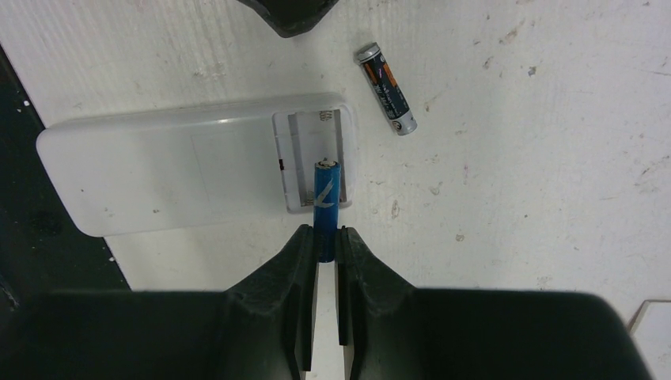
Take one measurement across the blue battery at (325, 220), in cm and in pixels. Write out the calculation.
Real size ≈ 4.2 cm
Opposite edges: (323, 262), (328, 160)
Size in the image = sqrt((328 - 323)^2 + (262 - 160)^2) = 102 px
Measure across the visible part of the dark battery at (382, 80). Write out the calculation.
Real size ≈ 4.2 cm
Opposite edges: (364, 46), (409, 133)
Size in the image = sqrt((409 - 364)^2 + (133 - 46)^2) = 98 px
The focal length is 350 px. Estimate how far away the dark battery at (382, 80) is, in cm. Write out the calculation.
Distance from the camera = focal length * real size / size in the image = 350 * 4.2 / 98 = 15.0 cm
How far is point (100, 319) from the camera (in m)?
0.032
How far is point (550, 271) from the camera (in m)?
0.217
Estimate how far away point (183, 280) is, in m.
0.198
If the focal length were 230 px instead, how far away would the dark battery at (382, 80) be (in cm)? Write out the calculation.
Distance from the camera = focal length * real size / size in the image = 230 * 4.2 / 98 = 9.9 cm
